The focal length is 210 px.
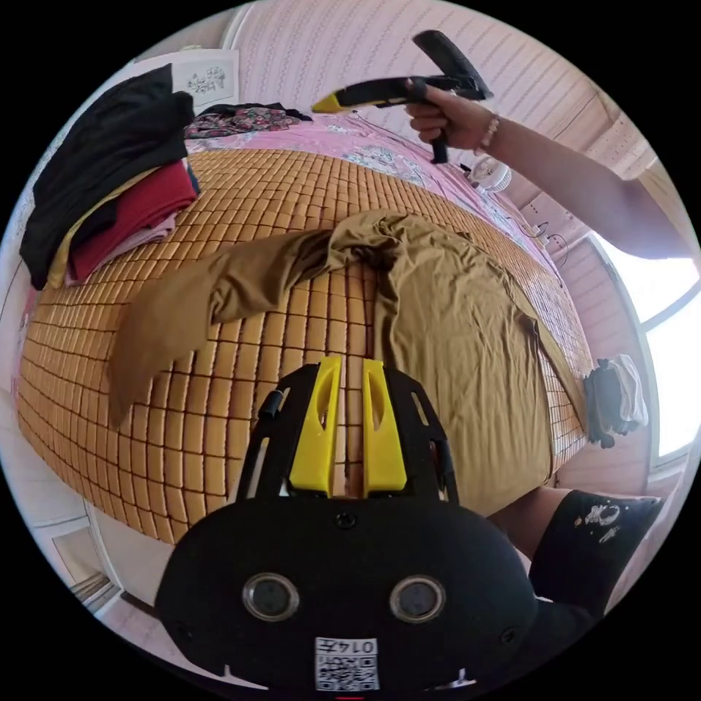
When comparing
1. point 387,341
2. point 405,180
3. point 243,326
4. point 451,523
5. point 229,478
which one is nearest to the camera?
point 451,523

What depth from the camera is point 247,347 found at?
0.25 meters

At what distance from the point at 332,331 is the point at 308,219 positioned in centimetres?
25.5

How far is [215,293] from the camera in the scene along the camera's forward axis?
248 millimetres

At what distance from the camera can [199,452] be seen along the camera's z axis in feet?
0.62

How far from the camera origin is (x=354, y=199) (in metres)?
0.44

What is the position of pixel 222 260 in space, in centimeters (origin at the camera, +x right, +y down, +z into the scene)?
(-19.9, -14.1, 26.9)

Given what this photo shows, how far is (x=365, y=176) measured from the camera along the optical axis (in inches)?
21.11

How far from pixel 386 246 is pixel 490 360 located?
0.31 metres

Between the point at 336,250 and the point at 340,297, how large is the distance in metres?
0.09

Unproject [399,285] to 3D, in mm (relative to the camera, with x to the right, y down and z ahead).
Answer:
(90, -121, 367)

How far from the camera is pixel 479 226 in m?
0.66

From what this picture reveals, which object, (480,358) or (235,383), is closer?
(235,383)

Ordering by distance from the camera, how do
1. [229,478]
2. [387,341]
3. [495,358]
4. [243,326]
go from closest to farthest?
[229,478], [243,326], [387,341], [495,358]

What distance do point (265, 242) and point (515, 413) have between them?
1.931 ft

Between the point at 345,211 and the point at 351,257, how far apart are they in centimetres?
15.7

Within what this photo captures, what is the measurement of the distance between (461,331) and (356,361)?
23.6cm

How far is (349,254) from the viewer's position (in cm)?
34.5

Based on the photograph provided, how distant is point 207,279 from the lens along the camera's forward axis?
25.3 centimetres

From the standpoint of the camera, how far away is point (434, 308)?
0.37m

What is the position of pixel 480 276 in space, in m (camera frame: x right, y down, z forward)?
(0.358, -0.206, 0.484)

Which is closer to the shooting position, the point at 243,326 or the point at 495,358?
the point at 243,326

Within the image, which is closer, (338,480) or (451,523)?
(451,523)
